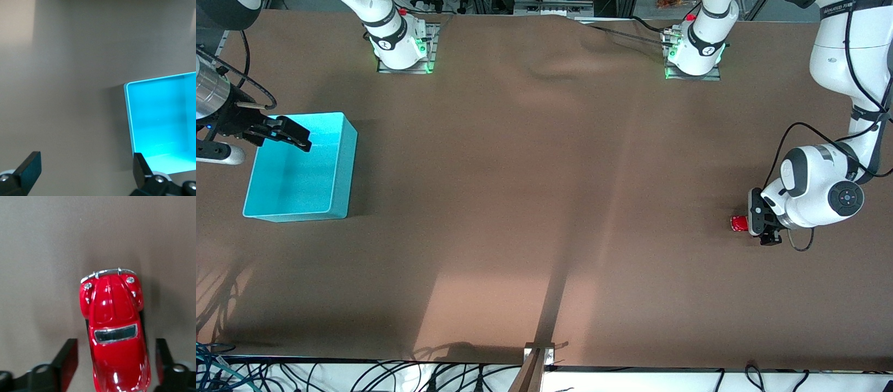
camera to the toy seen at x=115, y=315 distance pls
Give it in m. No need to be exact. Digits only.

0.14

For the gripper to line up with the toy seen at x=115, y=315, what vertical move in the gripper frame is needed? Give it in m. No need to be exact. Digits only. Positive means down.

-0.03

